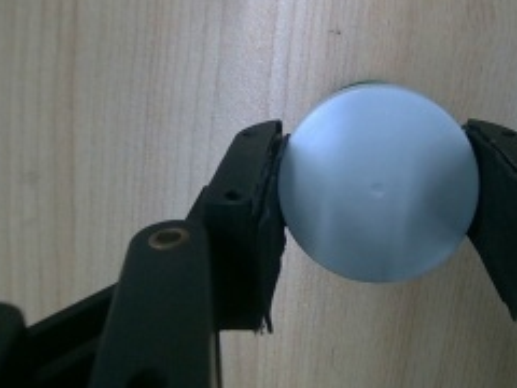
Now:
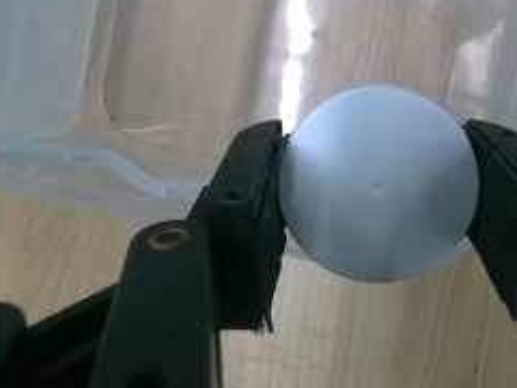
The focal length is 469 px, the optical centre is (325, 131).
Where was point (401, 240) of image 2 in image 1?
moved
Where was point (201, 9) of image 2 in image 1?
out of view
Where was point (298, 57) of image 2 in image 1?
out of view
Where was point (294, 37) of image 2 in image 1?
out of view
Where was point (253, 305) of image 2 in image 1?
on the gripper
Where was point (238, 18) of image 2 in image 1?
out of view
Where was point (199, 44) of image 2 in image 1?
out of view
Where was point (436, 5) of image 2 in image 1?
out of view
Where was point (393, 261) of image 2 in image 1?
moved
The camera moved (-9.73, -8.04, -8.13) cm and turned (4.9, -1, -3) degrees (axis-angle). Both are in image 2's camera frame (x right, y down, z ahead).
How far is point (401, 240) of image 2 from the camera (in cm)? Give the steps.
Match in image 1: it moved, so can't triangulate
Estimated depth ≈ 8.6 cm
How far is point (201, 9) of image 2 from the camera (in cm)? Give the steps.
Match in image 1: out of view, so can't triangulate
Estimated depth ≈ 23.9 cm
